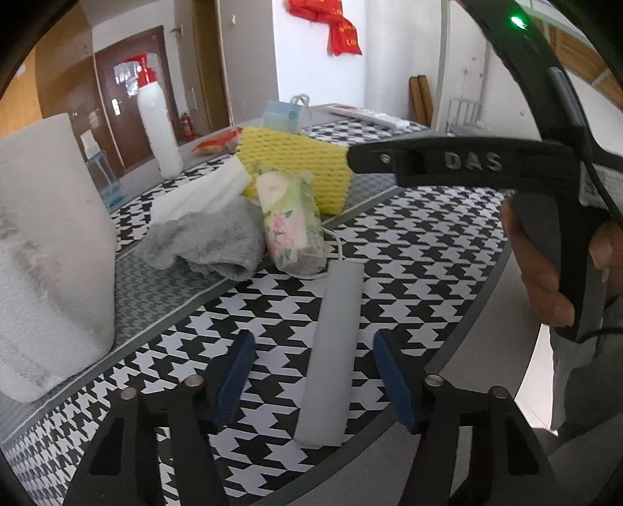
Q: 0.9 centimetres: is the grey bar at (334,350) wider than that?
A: Yep.
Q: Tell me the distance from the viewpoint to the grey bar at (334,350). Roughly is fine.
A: About 11 centimetres.
